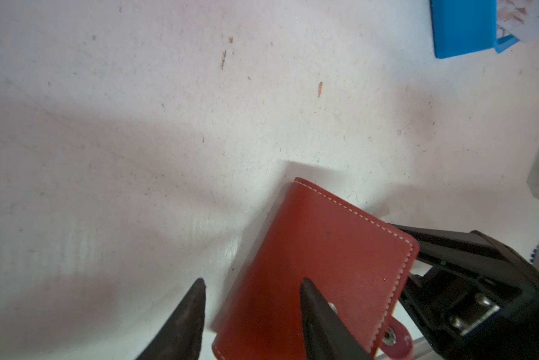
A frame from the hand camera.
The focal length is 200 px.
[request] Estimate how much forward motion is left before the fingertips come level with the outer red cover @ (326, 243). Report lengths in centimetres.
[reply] about 2.4 cm
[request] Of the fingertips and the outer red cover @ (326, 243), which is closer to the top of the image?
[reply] the outer red cover @ (326, 243)
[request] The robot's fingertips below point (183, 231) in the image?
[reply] yes
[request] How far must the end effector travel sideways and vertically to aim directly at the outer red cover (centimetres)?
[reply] 4.2 cm right; 0.6 cm up
